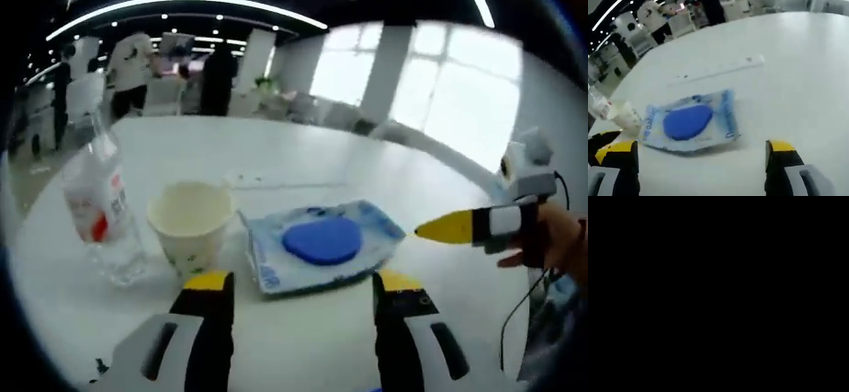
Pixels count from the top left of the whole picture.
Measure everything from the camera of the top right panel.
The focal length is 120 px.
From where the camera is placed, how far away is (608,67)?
338.6 centimetres

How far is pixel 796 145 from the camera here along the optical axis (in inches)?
5.76

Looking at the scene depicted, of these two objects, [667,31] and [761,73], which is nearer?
[761,73]

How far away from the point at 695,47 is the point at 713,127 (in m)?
0.449

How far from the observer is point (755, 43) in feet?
1.285

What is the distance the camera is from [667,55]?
582mm

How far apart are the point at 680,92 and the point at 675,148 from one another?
170mm

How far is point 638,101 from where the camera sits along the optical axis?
13.91 inches

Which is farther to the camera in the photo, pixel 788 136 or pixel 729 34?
pixel 729 34

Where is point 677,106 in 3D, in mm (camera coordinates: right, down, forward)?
(-93, 21, 264)

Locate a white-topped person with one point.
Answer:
[655, 11]

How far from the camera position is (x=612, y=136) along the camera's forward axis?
0.545ft

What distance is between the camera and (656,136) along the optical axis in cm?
21.9

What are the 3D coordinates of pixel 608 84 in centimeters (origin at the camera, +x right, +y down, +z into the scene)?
(-412.5, -44.3, 320.9)

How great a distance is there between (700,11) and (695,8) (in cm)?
12.6

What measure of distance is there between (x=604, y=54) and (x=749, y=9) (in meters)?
5.456

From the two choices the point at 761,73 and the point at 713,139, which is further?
the point at 761,73

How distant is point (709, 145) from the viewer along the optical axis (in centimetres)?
16.9
